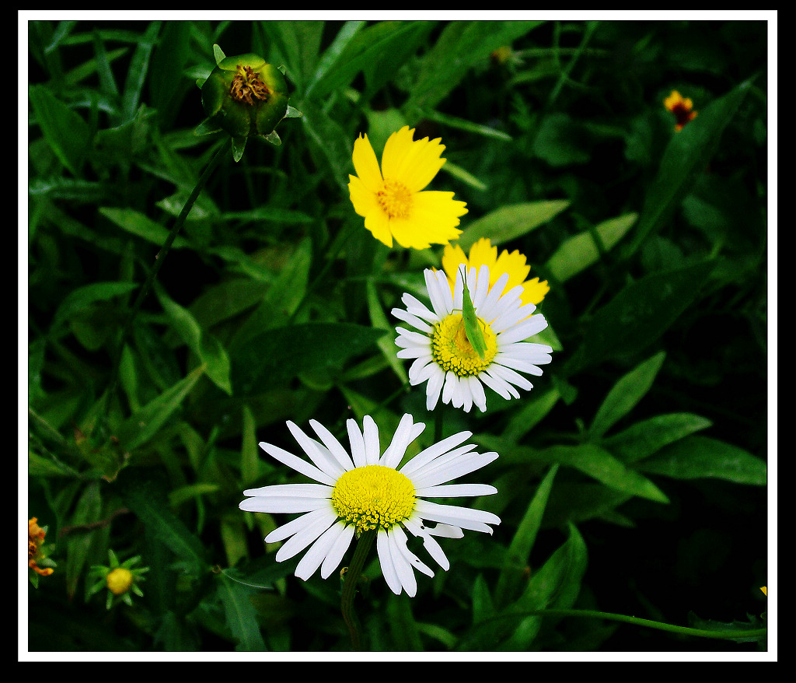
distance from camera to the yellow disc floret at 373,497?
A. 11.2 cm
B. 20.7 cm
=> B
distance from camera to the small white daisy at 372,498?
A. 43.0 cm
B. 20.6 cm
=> B
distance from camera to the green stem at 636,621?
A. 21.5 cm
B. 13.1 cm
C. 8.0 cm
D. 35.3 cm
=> A
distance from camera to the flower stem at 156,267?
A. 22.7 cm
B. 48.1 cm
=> A
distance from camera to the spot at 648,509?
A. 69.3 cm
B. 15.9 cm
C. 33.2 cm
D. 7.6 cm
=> C
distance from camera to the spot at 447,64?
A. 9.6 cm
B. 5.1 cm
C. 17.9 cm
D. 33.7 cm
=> D
